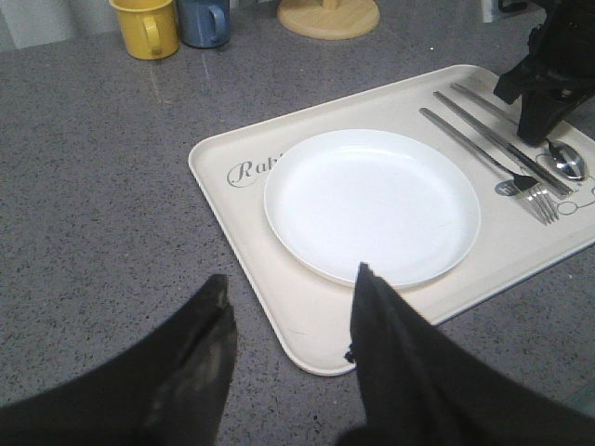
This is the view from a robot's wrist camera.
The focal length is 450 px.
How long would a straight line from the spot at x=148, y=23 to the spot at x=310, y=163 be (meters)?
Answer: 0.270 meters
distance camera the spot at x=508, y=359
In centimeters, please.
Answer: 31.7 centimeters
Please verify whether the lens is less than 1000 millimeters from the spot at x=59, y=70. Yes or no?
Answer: Yes
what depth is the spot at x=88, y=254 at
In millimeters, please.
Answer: 370 millimeters
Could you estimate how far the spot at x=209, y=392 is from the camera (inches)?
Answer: 3.7 inches
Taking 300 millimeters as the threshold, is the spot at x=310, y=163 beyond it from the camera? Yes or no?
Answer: Yes
